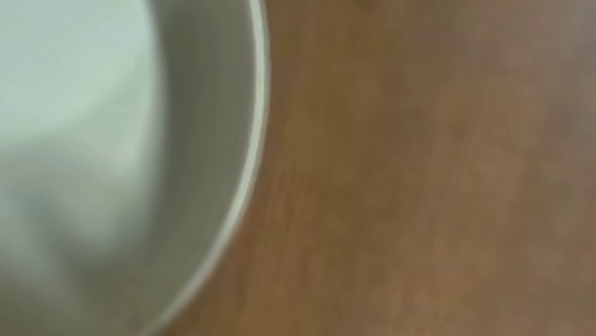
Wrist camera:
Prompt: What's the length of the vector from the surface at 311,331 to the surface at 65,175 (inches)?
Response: Measured point to point, the surface at 311,331 and the surface at 65,175 are 4.1 inches apart.

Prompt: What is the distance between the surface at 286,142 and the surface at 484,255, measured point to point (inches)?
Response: Between the surface at 286,142 and the surface at 484,255, the distance is 3.0 inches.

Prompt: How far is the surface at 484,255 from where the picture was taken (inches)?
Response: The distance from the camera to the surface at 484,255 is 8.5 inches.

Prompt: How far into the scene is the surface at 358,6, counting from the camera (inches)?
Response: The distance between the camera and the surface at 358,6 comes out to 7.7 inches.

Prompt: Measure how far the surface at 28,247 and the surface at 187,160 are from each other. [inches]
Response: distance from the surface at 28,247 to the surface at 187,160 is roughly 2.9 inches

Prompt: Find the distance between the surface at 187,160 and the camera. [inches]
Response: In camera coordinates, the surface at 187,160 has a depth of 8.3 inches.

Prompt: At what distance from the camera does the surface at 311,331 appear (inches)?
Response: Along the camera's viewing axis, the surface at 311,331 is 9.0 inches out.

